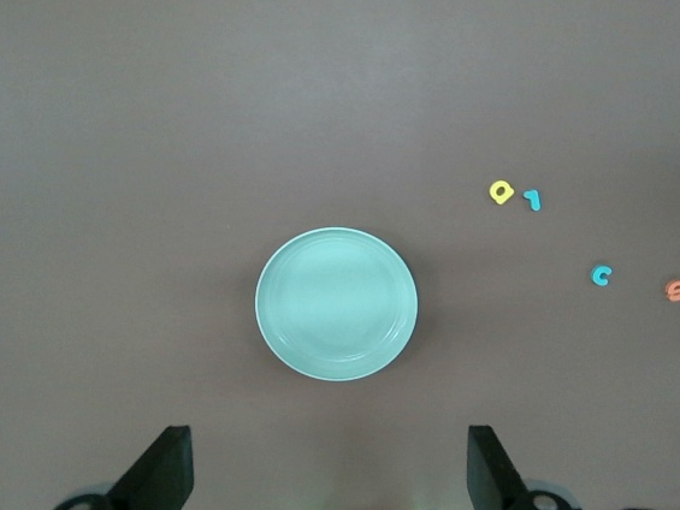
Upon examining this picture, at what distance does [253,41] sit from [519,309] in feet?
1.492

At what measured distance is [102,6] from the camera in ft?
1.734

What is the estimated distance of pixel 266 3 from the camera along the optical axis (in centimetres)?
52.0

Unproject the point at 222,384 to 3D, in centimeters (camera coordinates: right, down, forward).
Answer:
(-15.6, 17.2, 62.4)

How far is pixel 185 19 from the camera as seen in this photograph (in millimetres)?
528

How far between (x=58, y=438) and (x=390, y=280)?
50.6cm

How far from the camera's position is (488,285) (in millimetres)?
581

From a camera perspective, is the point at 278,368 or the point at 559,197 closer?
the point at 559,197

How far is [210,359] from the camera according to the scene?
61.7 cm

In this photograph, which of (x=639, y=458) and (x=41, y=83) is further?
(x=639, y=458)

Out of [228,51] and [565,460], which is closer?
[228,51]

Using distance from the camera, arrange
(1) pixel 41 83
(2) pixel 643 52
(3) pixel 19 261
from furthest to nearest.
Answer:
(3) pixel 19 261 > (1) pixel 41 83 > (2) pixel 643 52

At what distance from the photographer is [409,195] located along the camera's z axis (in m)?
0.560

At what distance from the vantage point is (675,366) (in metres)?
0.595

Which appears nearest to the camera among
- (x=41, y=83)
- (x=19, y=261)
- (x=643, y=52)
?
(x=643, y=52)

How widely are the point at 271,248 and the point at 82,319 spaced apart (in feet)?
0.870

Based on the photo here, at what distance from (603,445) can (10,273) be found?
32.17 inches

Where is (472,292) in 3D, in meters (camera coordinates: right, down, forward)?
(0.168, 0.048, 0.584)

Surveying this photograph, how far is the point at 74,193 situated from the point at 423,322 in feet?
1.503

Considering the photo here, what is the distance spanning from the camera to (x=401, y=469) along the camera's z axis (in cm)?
64.3

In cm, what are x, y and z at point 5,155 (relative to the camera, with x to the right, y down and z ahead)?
(-39.7, -11.8, 56.9)

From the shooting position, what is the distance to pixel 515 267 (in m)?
0.574

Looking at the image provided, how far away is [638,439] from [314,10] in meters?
0.695
